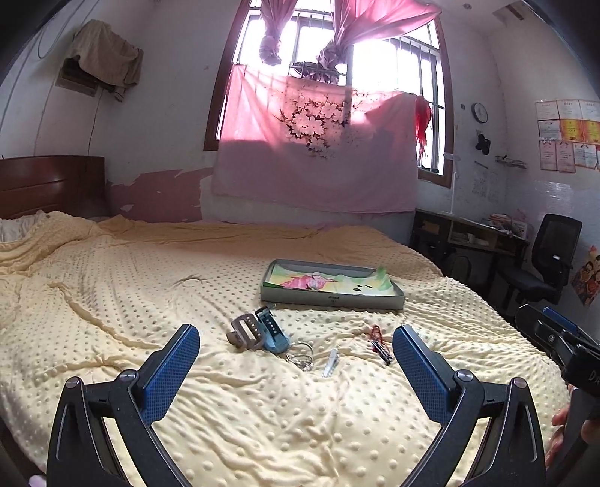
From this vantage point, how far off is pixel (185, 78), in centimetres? About 109.8 cm
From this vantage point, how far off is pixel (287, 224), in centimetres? About 145.3 cm
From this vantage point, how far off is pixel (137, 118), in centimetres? About 114.4 cm
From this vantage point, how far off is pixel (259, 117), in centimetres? About 125.8 cm
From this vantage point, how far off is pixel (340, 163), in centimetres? About 134.8 cm
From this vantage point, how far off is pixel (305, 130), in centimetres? About 129.6 cm
